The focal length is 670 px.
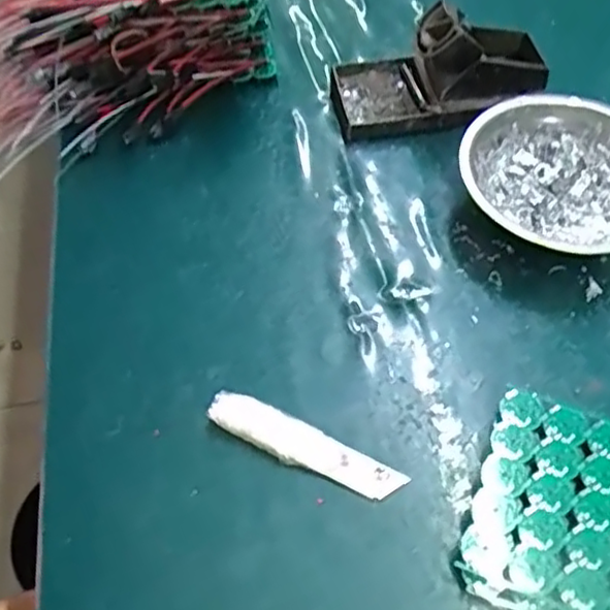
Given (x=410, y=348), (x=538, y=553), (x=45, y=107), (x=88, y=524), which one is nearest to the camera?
(x=538, y=553)

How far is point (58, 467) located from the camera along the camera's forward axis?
1.178ft

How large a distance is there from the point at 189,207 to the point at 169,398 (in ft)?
0.45

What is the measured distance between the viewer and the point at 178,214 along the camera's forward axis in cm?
44.1

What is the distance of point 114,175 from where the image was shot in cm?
46.3

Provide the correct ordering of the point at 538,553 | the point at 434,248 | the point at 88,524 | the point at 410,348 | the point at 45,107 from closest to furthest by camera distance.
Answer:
the point at 538,553 < the point at 88,524 < the point at 410,348 < the point at 434,248 < the point at 45,107

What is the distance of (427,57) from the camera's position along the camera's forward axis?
17.62 inches

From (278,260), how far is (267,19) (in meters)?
0.19

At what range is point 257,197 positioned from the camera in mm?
444

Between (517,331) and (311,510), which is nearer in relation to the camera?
(311,510)

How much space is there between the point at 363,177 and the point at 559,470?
0.23 meters

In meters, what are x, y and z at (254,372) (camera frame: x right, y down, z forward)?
(-0.028, 0.037, 0.373)

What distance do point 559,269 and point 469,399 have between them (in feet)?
0.36

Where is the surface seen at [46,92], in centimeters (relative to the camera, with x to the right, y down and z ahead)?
(-18.4, -15.1, 46.8)

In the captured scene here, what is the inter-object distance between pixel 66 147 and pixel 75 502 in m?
0.25

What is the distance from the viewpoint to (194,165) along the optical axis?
0.47m

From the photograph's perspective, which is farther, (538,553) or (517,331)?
(517,331)

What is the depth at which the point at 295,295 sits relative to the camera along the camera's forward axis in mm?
401

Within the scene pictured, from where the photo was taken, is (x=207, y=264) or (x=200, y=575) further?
(x=207, y=264)

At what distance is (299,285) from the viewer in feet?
1.33

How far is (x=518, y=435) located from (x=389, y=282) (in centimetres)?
11.8

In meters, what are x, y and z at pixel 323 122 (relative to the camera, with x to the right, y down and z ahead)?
(0.013, -0.132, 0.478)

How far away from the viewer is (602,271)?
15.95 inches
